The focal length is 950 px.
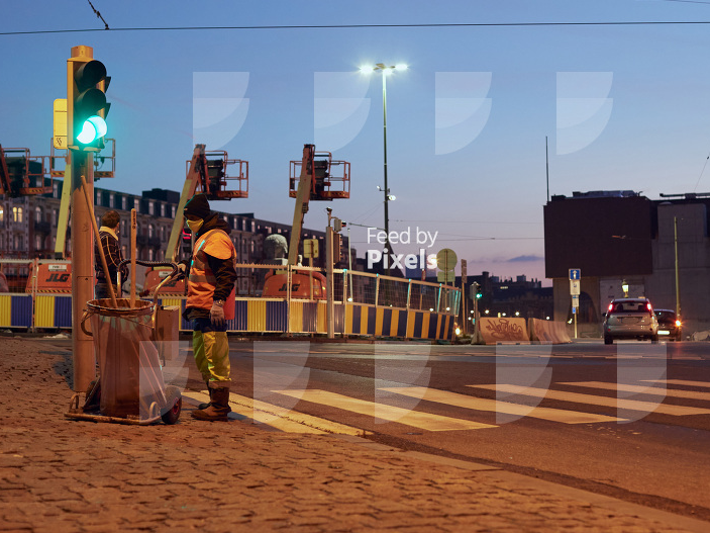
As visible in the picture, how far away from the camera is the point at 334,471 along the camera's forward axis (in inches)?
219

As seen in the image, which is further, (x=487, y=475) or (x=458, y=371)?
(x=458, y=371)

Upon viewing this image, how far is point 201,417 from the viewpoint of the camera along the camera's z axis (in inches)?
323

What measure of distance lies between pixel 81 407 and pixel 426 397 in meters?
4.16

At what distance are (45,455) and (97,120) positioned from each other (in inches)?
146

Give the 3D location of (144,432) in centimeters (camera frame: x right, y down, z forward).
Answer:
(-156, 123, 718)

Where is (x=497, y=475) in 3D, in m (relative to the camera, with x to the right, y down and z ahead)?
(0.85, 1.24, 5.61)

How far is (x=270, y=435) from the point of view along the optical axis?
735 cm

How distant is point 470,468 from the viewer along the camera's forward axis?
233 inches

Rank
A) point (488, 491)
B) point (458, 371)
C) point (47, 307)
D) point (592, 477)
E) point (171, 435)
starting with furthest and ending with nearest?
point (47, 307)
point (458, 371)
point (171, 435)
point (592, 477)
point (488, 491)

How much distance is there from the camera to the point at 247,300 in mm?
28915

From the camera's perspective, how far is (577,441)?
7.47m

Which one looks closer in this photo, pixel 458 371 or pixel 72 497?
pixel 72 497

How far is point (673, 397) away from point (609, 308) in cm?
2122

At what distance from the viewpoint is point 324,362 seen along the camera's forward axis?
621 inches

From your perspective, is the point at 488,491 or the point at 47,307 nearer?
the point at 488,491

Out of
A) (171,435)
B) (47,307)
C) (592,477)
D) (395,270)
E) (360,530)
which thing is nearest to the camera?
(360,530)

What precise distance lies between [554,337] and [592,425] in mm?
30782

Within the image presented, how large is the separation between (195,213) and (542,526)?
511 centimetres

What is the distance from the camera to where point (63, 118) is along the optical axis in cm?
879

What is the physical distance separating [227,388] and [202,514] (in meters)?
3.87

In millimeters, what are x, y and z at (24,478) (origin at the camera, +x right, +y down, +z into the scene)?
(-1703, 1095, 5014)

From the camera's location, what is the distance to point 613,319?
99.6 ft
